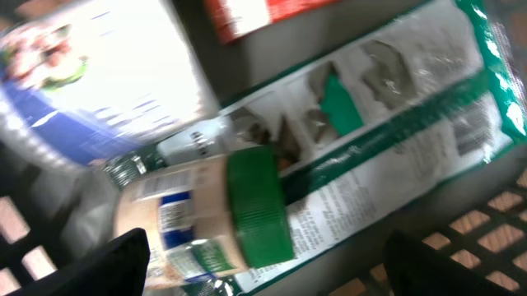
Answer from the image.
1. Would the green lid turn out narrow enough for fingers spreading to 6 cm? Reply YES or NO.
YES
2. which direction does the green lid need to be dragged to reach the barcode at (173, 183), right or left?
left
